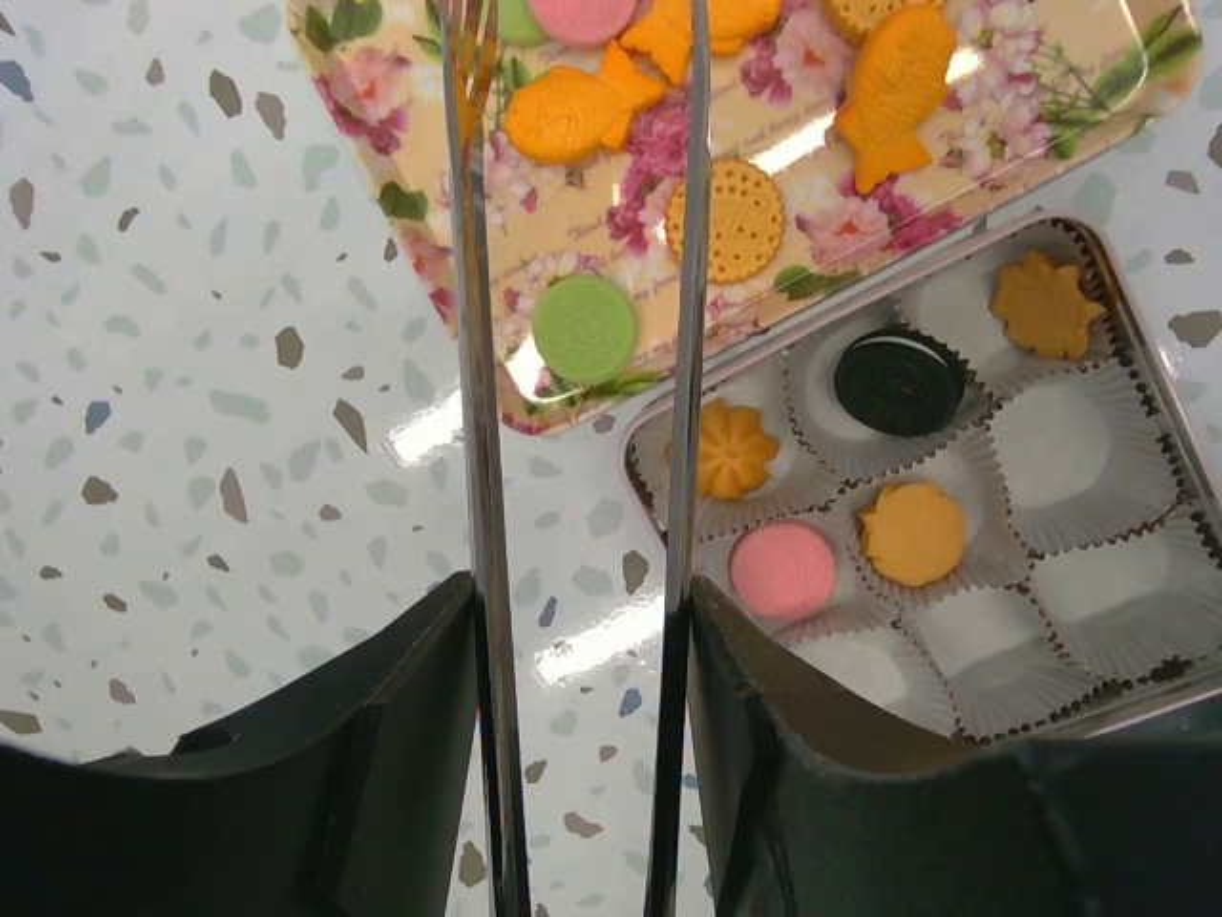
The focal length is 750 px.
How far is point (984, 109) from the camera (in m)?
0.284
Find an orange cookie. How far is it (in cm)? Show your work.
Location: (1041, 304)
Opposite edges: (999, 284), (1090, 325)
Apparent size = sqrt((1090 - 999)^2 + (325 - 284)^2) = 100 px
Real size: about 3.6 cm
Distance = focal length * real size / apparent size = 750 * 3.6 / 100 = 27.0 cm
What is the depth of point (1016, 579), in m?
0.285
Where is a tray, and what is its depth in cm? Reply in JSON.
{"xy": [1058, 81], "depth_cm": 27.9}
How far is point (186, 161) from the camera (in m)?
0.332
